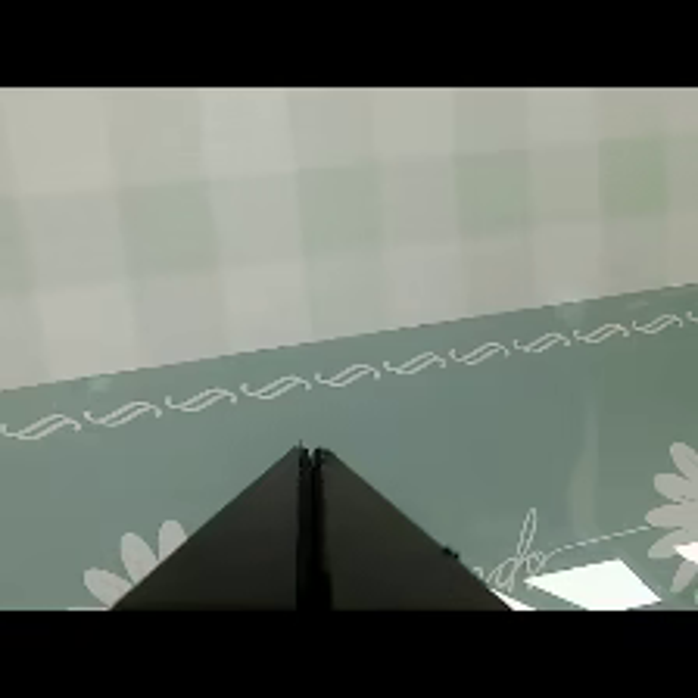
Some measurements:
From the lens, the point at (253,269) is about 34.1 cm away.
From where the picture was taken, the point at (176,250) is about 33.0 cm away.
Of the two, the point at (51,409) and the point at (521,565), the one nearest the camera is the point at (51,409).
The estimated depth of the point at (76,204) from the camera is 31.6 cm.
The depth of the point at (98,285) is 32.3 cm.
In this image, the depth of the point at (119,493) is roughly 33.8 cm.
